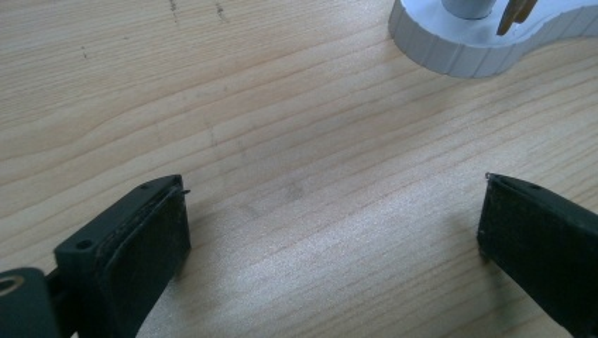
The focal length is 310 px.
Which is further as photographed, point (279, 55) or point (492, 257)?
point (279, 55)

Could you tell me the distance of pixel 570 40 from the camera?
0.133m

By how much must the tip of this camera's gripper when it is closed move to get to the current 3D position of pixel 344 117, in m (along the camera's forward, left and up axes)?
(0.003, -0.008, 0.027)

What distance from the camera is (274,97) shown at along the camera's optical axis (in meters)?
0.121

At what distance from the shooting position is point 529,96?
120 millimetres

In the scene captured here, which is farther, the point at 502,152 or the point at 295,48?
the point at 295,48

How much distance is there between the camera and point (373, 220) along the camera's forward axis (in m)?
0.098

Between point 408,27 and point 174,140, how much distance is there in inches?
4.04

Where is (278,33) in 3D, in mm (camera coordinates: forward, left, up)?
(138, 9, 62)

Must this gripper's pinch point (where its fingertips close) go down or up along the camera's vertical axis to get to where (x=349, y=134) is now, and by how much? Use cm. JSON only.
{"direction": "up", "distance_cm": 2.0}

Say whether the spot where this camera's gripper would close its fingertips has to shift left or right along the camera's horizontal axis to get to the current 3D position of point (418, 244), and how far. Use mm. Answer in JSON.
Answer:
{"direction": "right", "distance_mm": 27}

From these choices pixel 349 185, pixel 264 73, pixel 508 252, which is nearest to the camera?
pixel 508 252

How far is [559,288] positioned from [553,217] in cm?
1.5

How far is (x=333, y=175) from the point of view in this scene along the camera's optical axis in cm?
10.6

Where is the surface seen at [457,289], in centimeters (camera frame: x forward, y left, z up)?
(8.9, -4.6, -3.5)

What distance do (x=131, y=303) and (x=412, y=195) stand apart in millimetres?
84

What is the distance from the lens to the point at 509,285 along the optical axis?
8.9cm

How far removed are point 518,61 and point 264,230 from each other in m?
0.126

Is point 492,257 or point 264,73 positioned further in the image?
point 264,73

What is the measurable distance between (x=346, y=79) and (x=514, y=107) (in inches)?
2.58

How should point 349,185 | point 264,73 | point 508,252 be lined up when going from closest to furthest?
point 508,252, point 349,185, point 264,73

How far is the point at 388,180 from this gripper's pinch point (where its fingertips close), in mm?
23

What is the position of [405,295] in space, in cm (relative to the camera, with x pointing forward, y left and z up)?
(8.8, -3.1, -3.6)

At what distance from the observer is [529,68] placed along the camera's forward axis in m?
0.126

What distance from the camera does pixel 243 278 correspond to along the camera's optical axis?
9.1cm

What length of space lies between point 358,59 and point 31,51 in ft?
0.473

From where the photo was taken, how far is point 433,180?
0.342 ft
